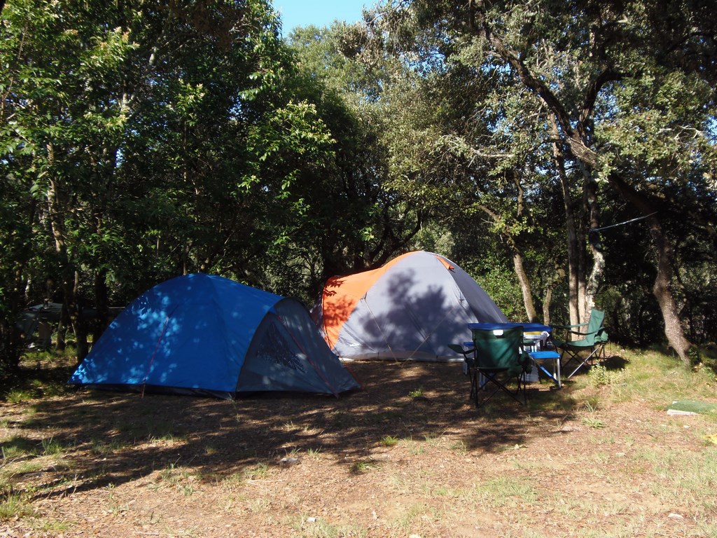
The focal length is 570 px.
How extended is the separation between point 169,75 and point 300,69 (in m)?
3.91

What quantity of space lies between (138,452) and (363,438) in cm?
212

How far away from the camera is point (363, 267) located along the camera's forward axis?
15992 mm

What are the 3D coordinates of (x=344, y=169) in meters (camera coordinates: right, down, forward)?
(-0.37, -2.58, 14.73)

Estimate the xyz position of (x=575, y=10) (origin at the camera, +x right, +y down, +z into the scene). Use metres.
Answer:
(3.36, -4.00, 8.74)

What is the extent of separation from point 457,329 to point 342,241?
5562 mm

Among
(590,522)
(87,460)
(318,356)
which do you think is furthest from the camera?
(318,356)

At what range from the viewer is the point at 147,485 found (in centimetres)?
429

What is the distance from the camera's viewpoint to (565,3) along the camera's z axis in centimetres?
834

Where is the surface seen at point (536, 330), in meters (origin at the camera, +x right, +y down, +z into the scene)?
(2.58, 0.89, 8.20)

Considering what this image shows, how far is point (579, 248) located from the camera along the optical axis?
40.1 feet

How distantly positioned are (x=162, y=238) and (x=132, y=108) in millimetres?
2233

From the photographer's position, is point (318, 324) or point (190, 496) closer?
point (190, 496)

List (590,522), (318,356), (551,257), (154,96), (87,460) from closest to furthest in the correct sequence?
(590,522) → (87,460) → (318,356) → (154,96) → (551,257)

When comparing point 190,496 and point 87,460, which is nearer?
point 190,496

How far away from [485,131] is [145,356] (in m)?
8.49

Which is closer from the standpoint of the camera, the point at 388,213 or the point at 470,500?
the point at 470,500

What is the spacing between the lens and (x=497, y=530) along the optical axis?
345cm

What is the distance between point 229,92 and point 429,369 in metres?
6.46

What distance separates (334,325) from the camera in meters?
11.2

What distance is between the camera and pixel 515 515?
3.64 meters

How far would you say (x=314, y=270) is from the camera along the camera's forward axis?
55.7 ft

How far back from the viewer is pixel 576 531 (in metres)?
3.39
